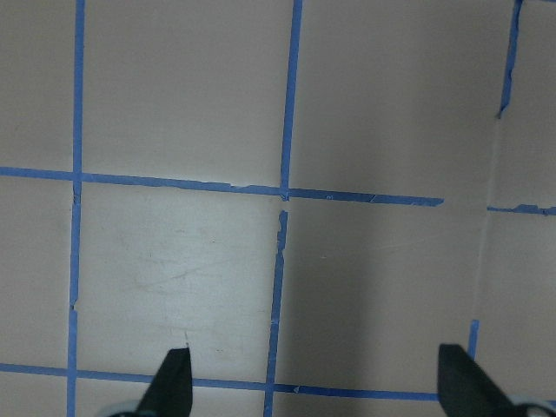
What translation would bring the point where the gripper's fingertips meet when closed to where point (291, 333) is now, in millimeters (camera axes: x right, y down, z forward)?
(1, 90, 323)

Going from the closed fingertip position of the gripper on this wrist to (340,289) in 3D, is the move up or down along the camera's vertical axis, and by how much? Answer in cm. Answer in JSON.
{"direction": "down", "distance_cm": 3.7}

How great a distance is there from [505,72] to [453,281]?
0.810ft

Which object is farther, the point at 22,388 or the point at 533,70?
the point at 22,388

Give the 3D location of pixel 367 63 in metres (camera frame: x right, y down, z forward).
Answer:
(0.098, -0.164, 0.452)

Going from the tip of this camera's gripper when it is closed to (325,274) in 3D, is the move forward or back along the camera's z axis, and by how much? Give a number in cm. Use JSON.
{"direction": "forward", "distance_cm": 31.6}

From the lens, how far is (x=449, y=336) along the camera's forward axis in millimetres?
485

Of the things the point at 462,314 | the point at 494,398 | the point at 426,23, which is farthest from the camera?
the point at 462,314

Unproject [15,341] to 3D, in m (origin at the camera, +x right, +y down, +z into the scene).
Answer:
(-0.318, 0.158, 0.482)

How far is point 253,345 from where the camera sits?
48.4cm

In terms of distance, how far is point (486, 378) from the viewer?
0.119 m

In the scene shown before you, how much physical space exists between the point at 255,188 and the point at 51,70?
0.264m

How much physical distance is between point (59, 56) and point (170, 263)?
26.4 centimetres

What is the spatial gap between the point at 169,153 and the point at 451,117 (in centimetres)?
32.4

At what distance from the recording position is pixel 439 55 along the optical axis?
1.483ft

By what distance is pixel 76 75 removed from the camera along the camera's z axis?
451 millimetres

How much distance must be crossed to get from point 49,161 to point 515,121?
53.5cm

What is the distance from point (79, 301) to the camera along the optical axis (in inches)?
18.80

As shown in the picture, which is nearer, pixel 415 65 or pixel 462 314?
pixel 415 65

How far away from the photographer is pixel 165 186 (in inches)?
18.29

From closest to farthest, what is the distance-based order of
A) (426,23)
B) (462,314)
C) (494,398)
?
(494,398)
(426,23)
(462,314)

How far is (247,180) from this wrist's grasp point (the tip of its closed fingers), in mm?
322

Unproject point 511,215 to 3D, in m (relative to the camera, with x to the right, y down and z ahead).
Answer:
(0.270, 0.006, 0.471)

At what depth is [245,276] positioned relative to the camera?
476 mm

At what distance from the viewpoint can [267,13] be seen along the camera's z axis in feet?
1.463

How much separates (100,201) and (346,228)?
287 mm
